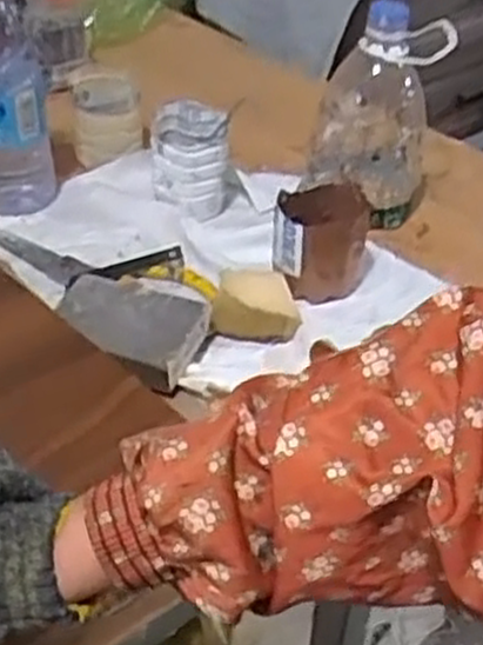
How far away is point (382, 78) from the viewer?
786mm

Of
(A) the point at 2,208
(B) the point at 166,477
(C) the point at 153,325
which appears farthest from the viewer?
(A) the point at 2,208

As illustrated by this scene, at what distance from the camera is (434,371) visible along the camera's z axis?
14.14 inches

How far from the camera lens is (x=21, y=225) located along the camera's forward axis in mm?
777

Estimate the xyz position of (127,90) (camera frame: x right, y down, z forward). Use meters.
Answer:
(-0.096, -0.193, 0.819)

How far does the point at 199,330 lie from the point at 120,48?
568 mm

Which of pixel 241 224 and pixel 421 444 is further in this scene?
pixel 241 224

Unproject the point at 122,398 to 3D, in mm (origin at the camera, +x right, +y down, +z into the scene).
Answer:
(-67, 44, 519)

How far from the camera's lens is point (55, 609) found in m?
0.356

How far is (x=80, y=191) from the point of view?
0.815 m

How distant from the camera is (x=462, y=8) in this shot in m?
1.611

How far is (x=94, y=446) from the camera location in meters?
0.492

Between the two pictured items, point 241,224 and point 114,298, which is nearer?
point 114,298

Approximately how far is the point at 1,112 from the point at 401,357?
0.480m

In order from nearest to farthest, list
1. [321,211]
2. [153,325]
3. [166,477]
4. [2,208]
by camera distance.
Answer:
[166,477] → [153,325] → [321,211] → [2,208]

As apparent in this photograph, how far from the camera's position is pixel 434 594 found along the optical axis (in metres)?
0.400

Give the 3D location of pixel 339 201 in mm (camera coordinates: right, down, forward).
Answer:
(74, -88, 707)

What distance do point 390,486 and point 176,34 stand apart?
90.9 centimetres

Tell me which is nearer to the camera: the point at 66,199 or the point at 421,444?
the point at 421,444

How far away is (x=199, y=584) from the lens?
14.55 inches

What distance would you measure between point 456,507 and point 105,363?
284 mm

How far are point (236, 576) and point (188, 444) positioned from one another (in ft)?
0.183

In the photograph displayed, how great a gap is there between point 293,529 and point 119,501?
2.80 inches
